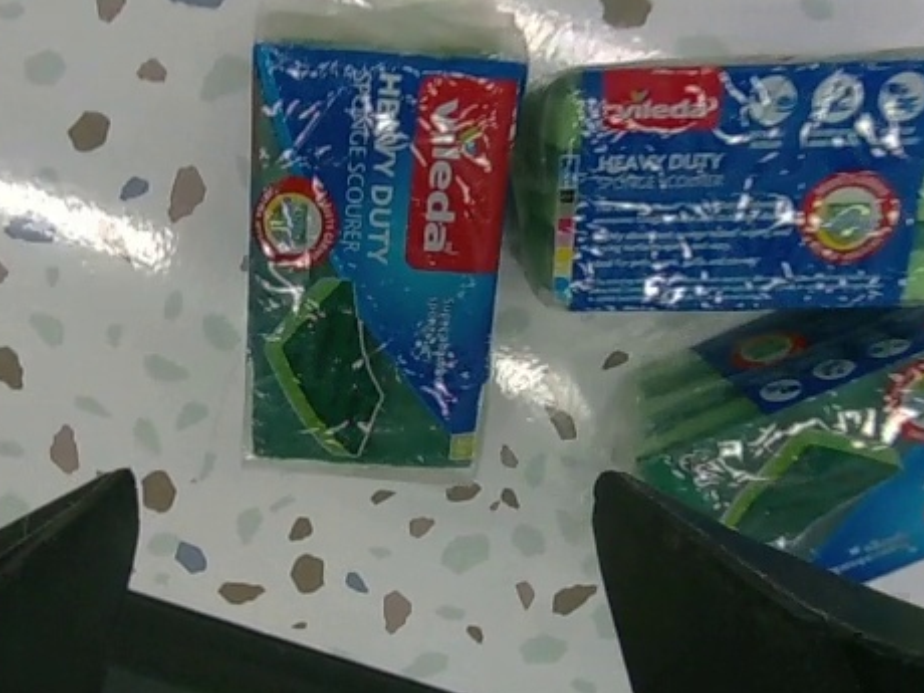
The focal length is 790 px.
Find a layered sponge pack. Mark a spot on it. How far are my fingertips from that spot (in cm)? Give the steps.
Where the fingertips would meet: pixel (363, 491), depth ≈ 14.9 cm
Layered sponge pack: pixel (834, 181), depth ≈ 20.3 cm
Forward = object depth − fingertip depth = 20.3 − 14.9 = 5.4 cm
Right of the fingertips ≈ 12.2 cm
Down from the fingertips ≈ -7.4 cm
Distance = √(forward² + right² + down²) = √(5.4² + 12.2² + (-7.4)²) = 15.3 cm
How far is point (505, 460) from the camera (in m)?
0.311
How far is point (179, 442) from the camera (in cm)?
31.4
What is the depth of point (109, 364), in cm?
30.4
